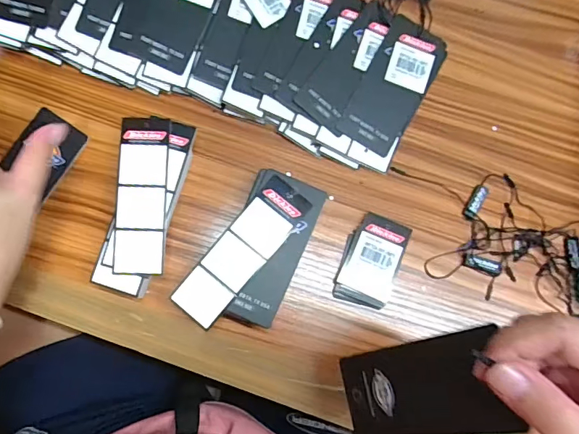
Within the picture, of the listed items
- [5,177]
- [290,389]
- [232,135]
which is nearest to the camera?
[5,177]

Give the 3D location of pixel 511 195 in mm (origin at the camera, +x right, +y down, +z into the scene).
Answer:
(175, -16, 380)

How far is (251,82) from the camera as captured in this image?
0.36 metres

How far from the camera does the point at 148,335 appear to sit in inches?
13.04

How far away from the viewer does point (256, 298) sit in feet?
1.04

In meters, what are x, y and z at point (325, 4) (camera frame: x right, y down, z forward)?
(0.028, -0.171, 0.383)

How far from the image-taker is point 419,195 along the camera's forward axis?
0.38 m

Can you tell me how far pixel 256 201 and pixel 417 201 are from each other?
135 millimetres

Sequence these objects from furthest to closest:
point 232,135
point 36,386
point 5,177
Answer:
point 36,386
point 232,135
point 5,177

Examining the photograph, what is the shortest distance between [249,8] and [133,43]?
0.10 metres

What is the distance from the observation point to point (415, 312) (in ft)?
1.17

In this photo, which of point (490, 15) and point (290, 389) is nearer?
point (290, 389)

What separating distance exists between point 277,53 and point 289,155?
0.268 ft

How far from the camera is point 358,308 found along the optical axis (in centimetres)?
35.4

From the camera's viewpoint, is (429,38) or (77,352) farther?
(77,352)

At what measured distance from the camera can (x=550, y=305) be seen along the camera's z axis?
368mm

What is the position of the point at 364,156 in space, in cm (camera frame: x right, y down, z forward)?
(5.9, -4.8, 37.3)

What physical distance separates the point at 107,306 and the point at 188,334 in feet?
0.22

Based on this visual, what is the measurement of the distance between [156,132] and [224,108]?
0.207 feet

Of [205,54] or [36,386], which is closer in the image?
[205,54]

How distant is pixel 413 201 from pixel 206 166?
170 mm

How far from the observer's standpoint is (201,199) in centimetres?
35.8

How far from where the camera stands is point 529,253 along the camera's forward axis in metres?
0.37
